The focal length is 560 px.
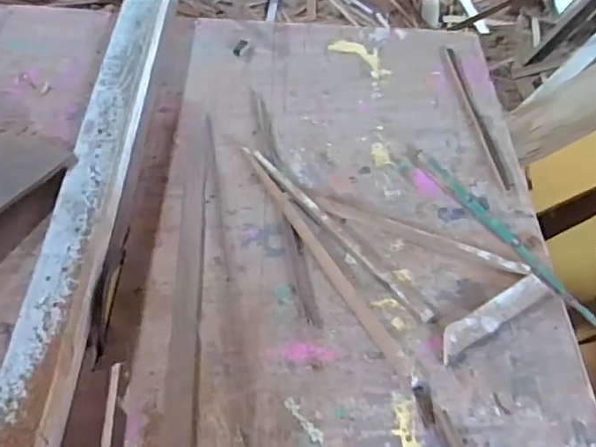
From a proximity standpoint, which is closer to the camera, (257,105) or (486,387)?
(486,387)

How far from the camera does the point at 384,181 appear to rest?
980 mm

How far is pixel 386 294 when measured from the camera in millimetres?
825

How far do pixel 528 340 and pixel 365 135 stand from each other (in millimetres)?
469

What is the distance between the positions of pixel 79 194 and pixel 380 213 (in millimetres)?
483

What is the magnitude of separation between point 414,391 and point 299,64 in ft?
2.346

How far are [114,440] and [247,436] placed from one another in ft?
0.621

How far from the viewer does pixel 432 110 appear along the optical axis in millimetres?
1085

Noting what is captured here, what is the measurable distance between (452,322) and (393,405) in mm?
148

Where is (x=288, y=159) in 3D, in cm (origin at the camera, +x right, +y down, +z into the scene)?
(-1.7, -11.2, 98.7)

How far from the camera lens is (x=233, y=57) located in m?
1.148

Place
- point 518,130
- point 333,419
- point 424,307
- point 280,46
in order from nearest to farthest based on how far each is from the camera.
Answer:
point 333,419 → point 424,307 → point 280,46 → point 518,130

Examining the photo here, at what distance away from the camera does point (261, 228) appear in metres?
0.888

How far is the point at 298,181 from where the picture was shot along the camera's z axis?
3.108 ft

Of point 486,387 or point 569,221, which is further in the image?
point 569,221

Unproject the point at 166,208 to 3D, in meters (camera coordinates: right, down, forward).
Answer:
(-0.206, -0.023, 0.885)

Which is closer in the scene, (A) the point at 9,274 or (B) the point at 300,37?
(A) the point at 9,274

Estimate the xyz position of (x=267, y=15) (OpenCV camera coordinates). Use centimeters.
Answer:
(-15.3, -103.8, 280.2)

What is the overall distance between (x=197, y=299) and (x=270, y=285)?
11.4 centimetres

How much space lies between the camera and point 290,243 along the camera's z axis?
0.871 m

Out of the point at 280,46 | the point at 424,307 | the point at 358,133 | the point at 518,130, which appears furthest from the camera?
the point at 518,130

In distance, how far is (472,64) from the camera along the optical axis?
119.0 centimetres

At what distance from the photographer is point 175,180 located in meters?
0.923
